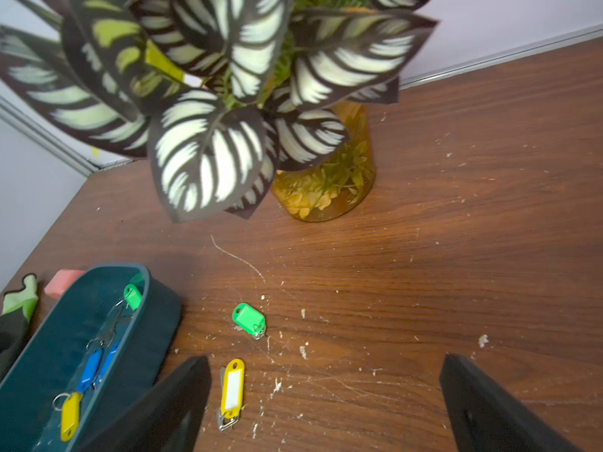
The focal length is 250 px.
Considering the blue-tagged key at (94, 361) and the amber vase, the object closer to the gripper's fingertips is the amber vase.
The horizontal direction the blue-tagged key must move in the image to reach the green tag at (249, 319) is right.
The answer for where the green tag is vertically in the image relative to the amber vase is down.
